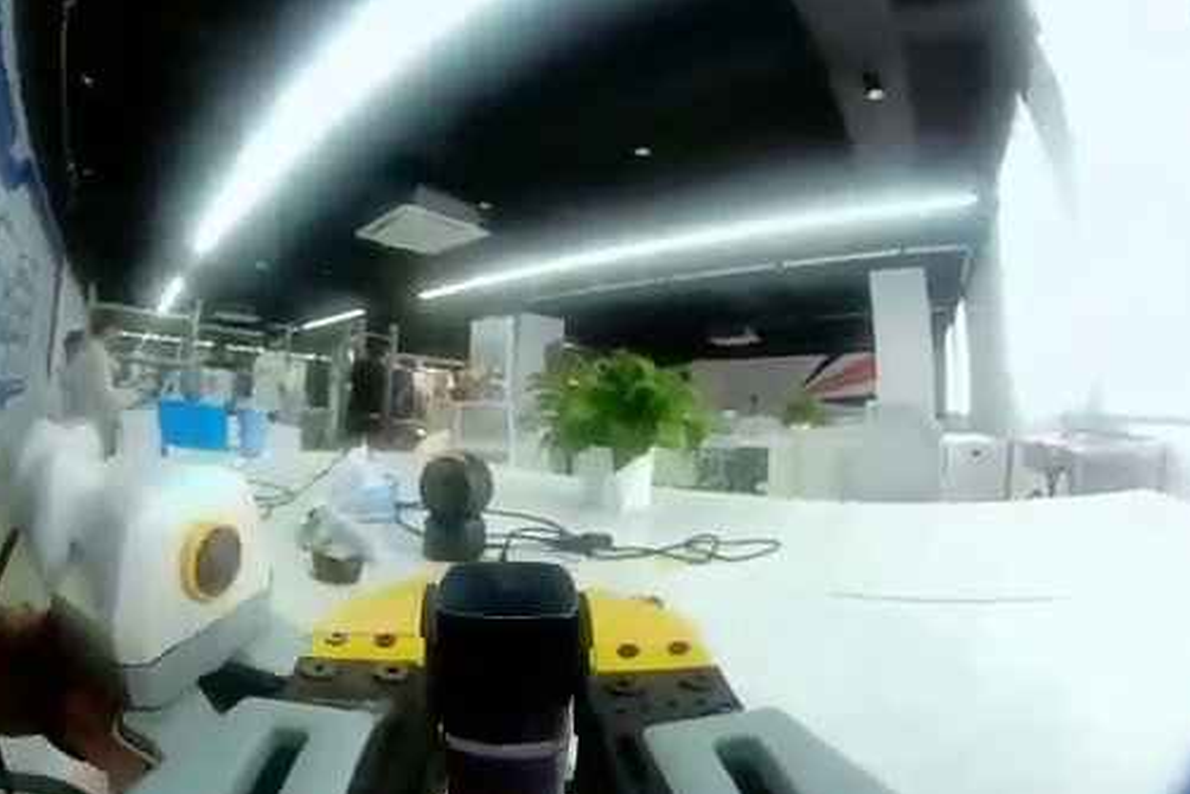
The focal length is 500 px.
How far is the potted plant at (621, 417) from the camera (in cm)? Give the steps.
Physical span ≈ 27.0 cm
Edges: (568, 456), (683, 373)
Apparent span = √((683 - 568)² + (456 - 373)²) = 142 px
Depth = focal length × physical span / apparent span = 500 × 27.0 / 142 = 95.1 cm
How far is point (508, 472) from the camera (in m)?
1.525
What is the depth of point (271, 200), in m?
3.870
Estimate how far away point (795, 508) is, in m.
0.928
